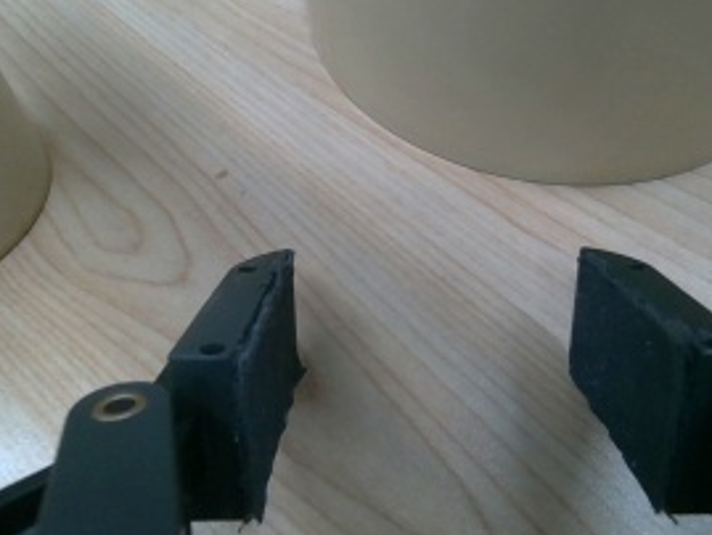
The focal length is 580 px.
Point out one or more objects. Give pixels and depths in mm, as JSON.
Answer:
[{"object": "container", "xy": [596, 41], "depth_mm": 94}]

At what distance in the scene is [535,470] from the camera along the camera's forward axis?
98 millimetres

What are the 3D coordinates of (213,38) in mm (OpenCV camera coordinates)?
(-39, -62, 156)

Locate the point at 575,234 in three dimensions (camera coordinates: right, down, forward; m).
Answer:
(0.047, -0.007, 0.121)

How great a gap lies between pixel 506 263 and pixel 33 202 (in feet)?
0.333

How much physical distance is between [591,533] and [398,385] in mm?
40

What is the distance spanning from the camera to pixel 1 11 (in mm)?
166

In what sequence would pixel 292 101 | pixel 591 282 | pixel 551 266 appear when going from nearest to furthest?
pixel 591 282
pixel 551 266
pixel 292 101

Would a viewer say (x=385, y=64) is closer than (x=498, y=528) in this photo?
No

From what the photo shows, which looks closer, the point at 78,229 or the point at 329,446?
the point at 329,446

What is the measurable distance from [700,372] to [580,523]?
0.144 feet

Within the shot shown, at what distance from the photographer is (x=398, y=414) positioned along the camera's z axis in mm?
104

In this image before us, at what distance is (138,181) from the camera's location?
133 mm

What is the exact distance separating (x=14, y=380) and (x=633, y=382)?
10.6cm

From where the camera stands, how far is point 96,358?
0.367 ft

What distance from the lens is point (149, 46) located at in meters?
0.156

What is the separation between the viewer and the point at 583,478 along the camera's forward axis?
0.317 feet

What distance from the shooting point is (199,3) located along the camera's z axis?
0.540 feet
